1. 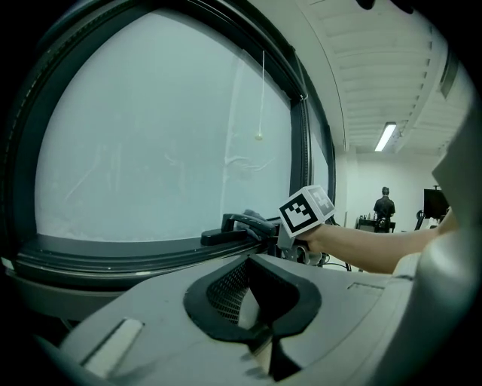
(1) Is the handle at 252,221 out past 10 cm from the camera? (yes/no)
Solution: Yes
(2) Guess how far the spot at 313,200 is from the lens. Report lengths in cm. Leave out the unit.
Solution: 16.4
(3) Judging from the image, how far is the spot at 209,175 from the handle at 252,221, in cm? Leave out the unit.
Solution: 14.0
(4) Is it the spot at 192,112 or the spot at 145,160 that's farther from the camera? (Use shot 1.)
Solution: spot at 192,112
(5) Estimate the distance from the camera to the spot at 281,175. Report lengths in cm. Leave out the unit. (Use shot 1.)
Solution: 47.6
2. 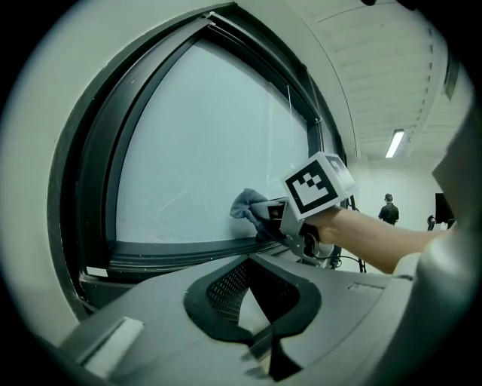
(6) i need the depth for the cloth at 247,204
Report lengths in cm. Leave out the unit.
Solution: 26.3
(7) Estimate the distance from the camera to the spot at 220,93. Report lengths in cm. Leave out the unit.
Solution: 27.8
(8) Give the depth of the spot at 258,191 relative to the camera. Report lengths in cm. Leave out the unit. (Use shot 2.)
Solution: 37.2
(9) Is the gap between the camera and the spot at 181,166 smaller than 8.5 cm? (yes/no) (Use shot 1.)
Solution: No
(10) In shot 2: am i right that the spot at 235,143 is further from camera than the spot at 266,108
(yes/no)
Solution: No
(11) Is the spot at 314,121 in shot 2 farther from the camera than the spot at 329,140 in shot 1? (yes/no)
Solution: No
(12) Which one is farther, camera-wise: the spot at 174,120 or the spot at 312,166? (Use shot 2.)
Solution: spot at 174,120
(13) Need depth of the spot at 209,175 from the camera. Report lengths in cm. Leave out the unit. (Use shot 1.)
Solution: 25.0
